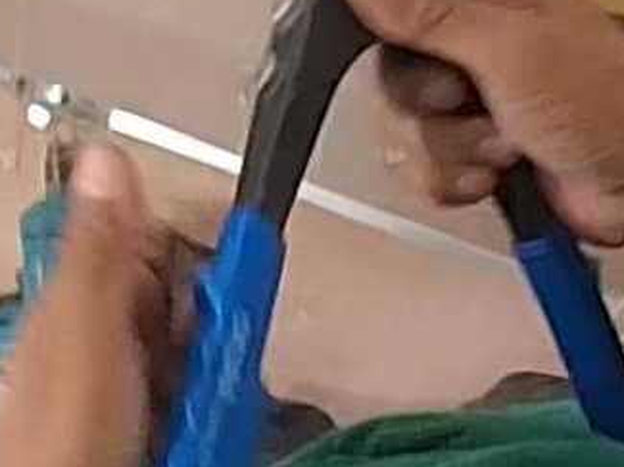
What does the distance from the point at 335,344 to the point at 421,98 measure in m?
1.013

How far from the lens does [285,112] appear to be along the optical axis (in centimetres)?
41.0

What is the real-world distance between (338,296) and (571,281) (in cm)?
97.5

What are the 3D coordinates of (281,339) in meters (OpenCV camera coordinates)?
(-0.036, 0.121, 1.445)

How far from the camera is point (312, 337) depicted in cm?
144.6

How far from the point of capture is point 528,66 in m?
0.423

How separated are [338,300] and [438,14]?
103.8cm

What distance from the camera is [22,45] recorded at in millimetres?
2256

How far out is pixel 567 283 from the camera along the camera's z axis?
473mm

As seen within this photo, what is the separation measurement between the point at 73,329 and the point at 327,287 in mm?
1079

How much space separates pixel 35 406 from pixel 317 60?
145mm

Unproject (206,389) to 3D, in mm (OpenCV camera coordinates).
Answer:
(-32, 47, 380)

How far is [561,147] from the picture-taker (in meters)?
0.430

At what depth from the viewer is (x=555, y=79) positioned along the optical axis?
42.3 centimetres

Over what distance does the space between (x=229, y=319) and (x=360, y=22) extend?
0.363ft

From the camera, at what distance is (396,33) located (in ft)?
1.380

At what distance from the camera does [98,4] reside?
2.241 m

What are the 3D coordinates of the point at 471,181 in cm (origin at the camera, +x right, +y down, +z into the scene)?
(5.7, -1.9, 45.7)
